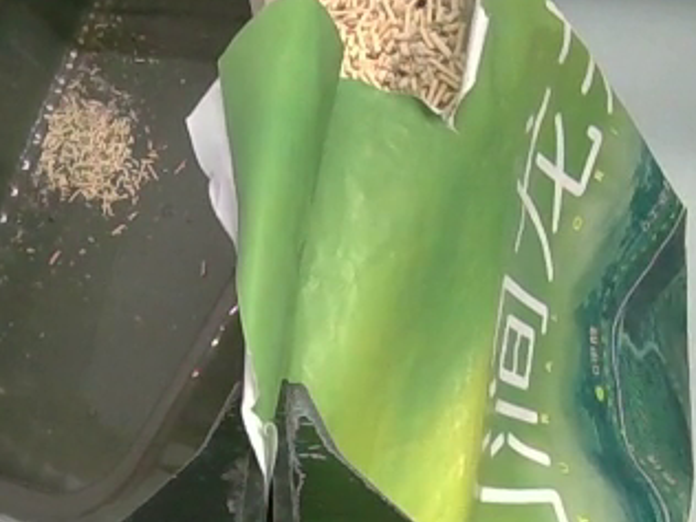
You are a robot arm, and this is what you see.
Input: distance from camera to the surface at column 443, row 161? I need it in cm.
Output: 17.9 cm.
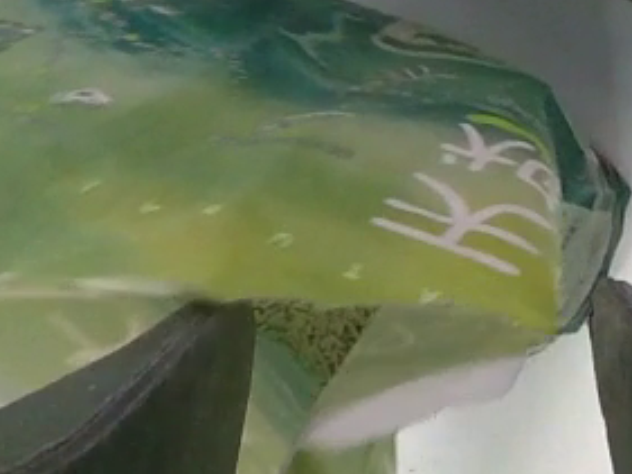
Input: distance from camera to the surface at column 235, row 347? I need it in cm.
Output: 13.8 cm.
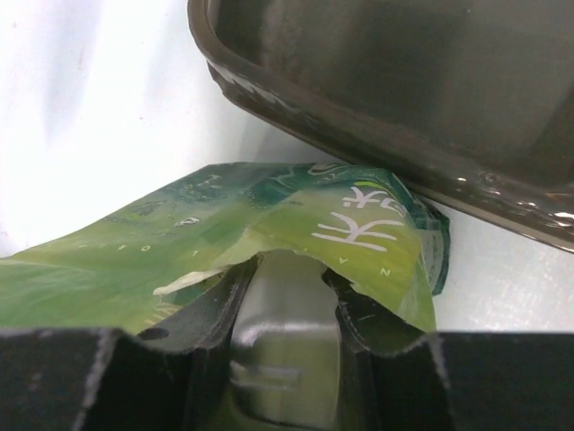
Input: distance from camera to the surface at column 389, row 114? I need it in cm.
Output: 31.3 cm.
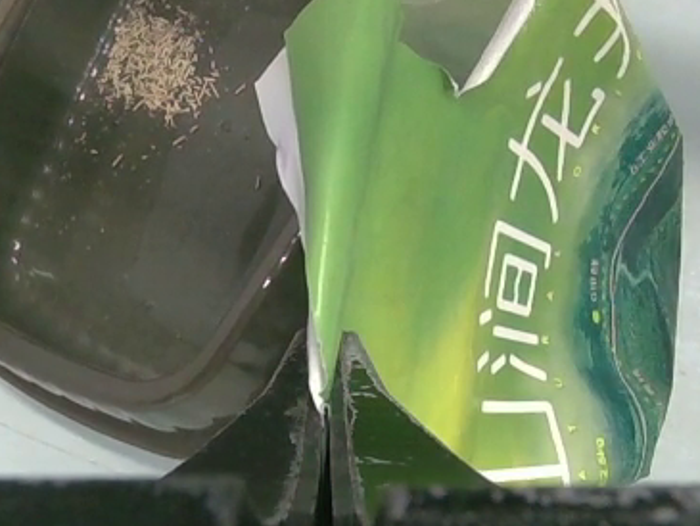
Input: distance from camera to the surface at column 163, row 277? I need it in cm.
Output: 44.7 cm.
